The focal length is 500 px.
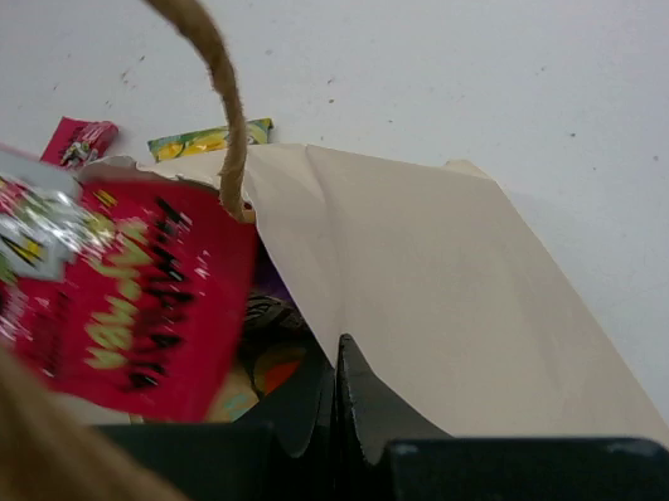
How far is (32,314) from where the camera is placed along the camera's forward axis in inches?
6.59

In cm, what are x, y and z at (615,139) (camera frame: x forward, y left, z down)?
(46.5, -26.5, -10.5)

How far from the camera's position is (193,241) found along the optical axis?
7.14 inches

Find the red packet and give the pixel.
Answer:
(103, 292)

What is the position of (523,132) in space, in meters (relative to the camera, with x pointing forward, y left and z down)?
(0.485, -0.184, -0.115)

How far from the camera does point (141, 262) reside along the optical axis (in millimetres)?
173

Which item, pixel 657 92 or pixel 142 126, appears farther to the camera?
pixel 142 126

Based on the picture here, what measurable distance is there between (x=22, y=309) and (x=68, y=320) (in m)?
0.016

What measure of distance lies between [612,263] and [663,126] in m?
0.149

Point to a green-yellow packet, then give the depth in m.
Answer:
(211, 140), 0.503 m

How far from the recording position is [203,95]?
57.7cm

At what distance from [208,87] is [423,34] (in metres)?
0.250

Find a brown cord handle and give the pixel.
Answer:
(222, 90)

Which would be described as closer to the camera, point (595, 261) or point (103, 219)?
point (103, 219)

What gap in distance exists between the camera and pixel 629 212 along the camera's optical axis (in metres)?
0.438

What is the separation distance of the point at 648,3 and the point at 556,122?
0.565ft

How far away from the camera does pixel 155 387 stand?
0.576ft

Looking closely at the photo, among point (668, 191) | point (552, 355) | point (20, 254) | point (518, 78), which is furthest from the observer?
point (518, 78)

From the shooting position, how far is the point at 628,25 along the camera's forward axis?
508 millimetres

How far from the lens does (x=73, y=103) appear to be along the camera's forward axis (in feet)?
2.002
